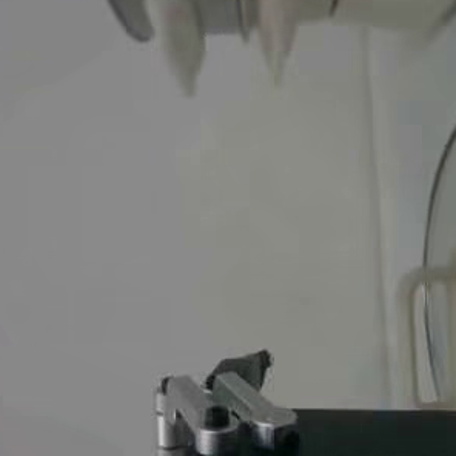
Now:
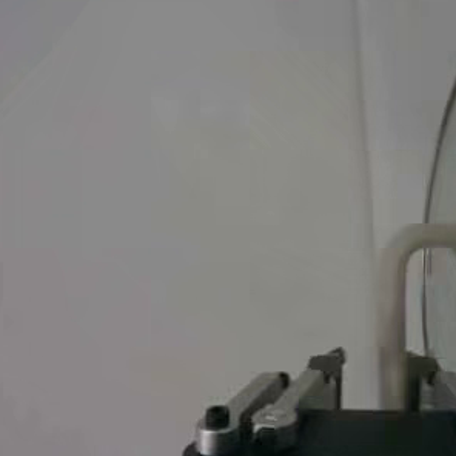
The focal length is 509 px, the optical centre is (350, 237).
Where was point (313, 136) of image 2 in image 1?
[328, 173]
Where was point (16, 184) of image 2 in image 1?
[82, 214]
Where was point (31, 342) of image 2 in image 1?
[94, 346]
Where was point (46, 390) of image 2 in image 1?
[107, 385]
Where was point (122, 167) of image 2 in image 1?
[170, 199]
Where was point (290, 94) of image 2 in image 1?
[309, 138]
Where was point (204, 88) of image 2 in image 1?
[238, 134]
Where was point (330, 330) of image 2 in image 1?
[342, 334]
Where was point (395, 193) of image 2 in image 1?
[397, 223]
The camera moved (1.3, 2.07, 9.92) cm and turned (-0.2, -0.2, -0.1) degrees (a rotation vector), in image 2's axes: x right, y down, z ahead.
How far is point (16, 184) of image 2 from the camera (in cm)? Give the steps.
In image 1: (82, 214)
Lens distortion: too large to triangulate
Estimated depth ≈ 47.0 cm
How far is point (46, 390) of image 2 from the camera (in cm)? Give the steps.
In image 1: (107, 385)
Lens distortion: small
With the camera's turn undone = (107, 385) rotated by (0.2, 0.2, 0.1) degrees = (109, 382)
Parallax in x = 109 - 46 = 63 px
Pixels from centre = 109 - 350 = -241 px
Depth = (focal length · move right - pixels from centre · move ahead) / parallax = (509 · 1.3 - (-241) · 9.92) / 63 = (661.7 - (-2390.72)) / 63 = 3052.42 / 63 = 48.5 cm
